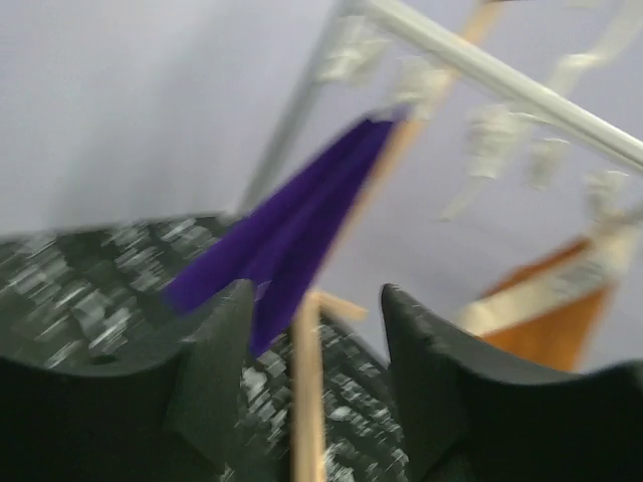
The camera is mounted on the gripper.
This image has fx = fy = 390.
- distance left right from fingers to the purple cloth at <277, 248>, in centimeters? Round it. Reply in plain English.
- Measured sideways from the fingers, the position of the purple cloth at <277, 248> is 4 centimeters left.
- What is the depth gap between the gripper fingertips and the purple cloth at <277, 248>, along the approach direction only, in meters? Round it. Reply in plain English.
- The approach depth from the fingertips to the purple cloth at <277, 248> is about 0.16 meters.
